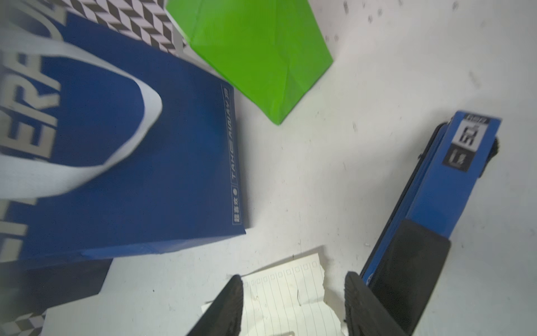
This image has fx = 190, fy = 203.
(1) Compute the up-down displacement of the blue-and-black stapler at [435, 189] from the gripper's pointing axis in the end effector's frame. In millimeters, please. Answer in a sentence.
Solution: Go 26 millimetres up.
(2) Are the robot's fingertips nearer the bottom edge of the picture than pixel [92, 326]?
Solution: No.
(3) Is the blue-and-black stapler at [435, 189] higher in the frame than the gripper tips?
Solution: Yes.
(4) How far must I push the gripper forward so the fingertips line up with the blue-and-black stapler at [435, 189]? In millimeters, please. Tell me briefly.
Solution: Approximately 41 millimetres.
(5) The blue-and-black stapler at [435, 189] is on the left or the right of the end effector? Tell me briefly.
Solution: Should be right.
